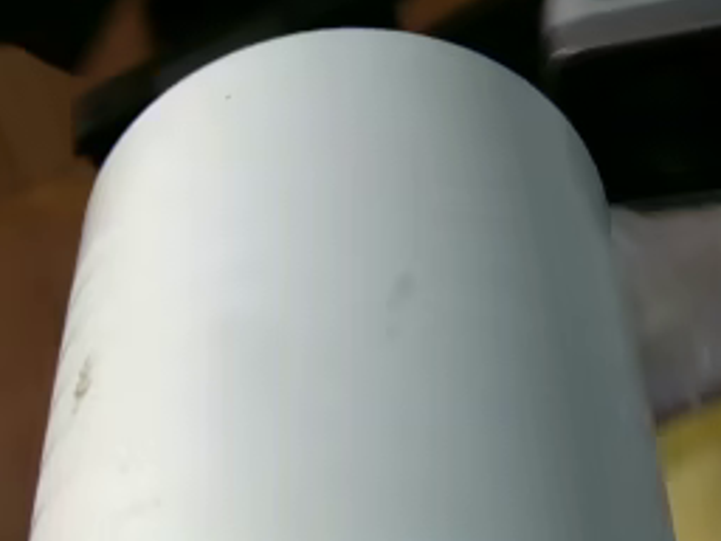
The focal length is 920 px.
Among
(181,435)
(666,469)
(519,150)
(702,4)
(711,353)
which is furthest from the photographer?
(711,353)

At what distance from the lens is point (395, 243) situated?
0.287ft

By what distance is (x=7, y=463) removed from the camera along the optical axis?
584mm

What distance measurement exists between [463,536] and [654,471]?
3.0 centimetres

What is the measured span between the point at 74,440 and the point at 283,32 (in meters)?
0.10

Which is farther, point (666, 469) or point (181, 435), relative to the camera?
point (666, 469)

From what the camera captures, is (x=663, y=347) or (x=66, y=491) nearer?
(x=66, y=491)

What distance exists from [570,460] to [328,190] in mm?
35

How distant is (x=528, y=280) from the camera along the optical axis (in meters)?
0.09

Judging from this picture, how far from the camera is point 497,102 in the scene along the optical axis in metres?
0.10

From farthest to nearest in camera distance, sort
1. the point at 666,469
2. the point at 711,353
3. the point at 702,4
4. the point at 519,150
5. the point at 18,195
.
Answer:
the point at 18,195, the point at 711,353, the point at 666,469, the point at 702,4, the point at 519,150

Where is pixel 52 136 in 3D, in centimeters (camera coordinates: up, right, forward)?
(14.0, -32.4, 95.4)

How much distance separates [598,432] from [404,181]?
31 millimetres

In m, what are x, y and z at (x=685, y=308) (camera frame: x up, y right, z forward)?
(-0.021, 0.180, 0.511)

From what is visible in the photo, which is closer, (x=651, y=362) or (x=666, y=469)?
(x=666, y=469)

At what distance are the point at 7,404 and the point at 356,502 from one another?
629 mm

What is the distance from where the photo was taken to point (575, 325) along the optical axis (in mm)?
92

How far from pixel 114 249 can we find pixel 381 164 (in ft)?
0.10

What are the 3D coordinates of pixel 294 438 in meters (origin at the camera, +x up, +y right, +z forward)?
(-0.014, -0.006, 0.076)

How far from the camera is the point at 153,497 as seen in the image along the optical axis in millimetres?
76

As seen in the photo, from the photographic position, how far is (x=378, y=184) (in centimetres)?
9.2

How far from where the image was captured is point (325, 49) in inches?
4.08

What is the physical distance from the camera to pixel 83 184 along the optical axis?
0.95 m
